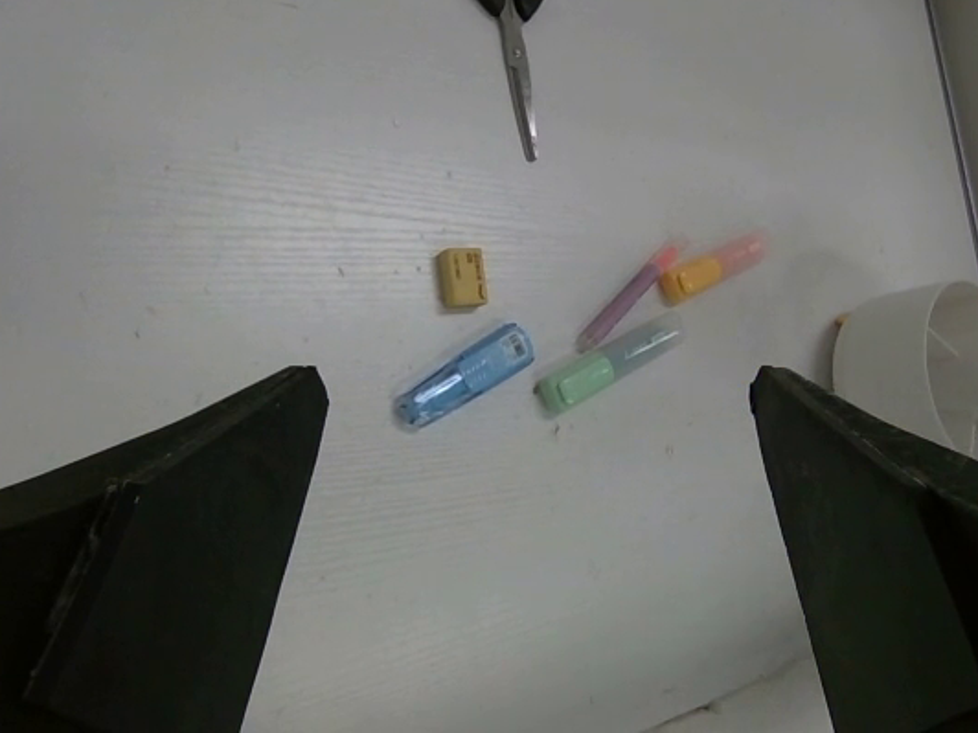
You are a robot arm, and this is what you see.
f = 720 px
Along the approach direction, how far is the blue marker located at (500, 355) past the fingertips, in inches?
5.8
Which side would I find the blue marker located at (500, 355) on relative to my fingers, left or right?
left
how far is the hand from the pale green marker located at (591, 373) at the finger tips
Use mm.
282
